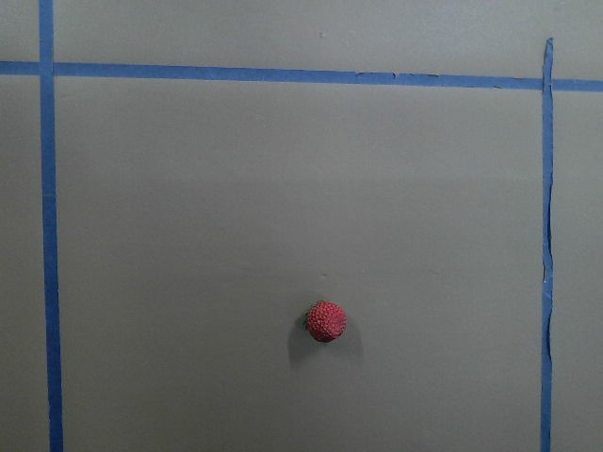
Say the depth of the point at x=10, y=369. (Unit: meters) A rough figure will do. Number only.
0.32

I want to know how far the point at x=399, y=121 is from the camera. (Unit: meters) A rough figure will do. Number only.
0.36

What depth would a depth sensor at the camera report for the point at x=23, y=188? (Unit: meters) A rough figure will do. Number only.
0.32

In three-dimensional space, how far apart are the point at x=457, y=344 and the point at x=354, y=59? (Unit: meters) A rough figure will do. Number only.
0.25

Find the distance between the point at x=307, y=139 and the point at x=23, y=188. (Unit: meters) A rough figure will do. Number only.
0.21

